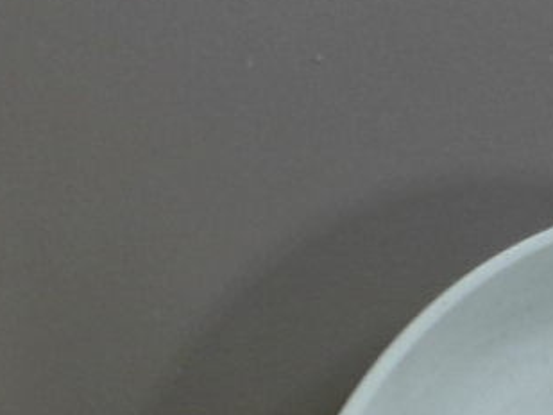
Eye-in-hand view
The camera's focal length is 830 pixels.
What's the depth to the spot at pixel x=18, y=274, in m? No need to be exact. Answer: 0.16
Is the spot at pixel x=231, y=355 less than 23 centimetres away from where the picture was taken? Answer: Yes
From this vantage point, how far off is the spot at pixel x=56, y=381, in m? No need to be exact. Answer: 0.16
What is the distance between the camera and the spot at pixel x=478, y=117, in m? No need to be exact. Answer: 0.20
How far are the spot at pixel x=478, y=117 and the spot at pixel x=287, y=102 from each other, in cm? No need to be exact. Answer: 5
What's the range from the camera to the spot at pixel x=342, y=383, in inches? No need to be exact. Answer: 7
